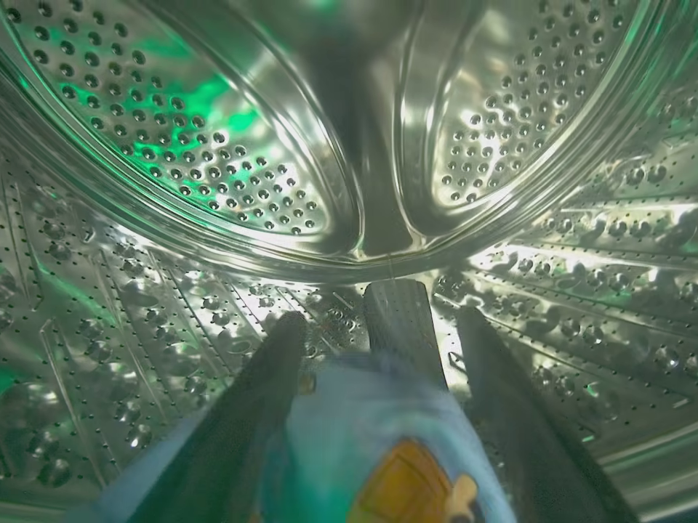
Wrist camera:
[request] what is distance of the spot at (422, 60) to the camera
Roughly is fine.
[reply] approx. 25 cm
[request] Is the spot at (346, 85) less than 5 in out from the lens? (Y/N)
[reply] N
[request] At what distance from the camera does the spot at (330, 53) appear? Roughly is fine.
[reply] approx. 25 cm
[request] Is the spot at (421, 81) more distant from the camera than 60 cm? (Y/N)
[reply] N
